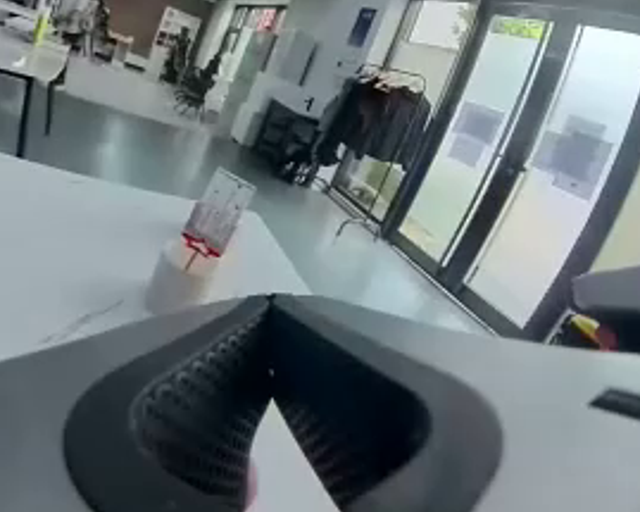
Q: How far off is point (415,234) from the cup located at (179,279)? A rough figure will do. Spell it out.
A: three hundred twelve centimetres
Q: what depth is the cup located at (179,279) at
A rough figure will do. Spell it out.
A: forty-six centimetres
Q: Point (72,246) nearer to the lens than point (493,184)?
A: yes
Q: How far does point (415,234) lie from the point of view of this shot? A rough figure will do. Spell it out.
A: three hundred thirty-nine centimetres
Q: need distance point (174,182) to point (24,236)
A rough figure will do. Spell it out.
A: two hundred thirty-seven centimetres
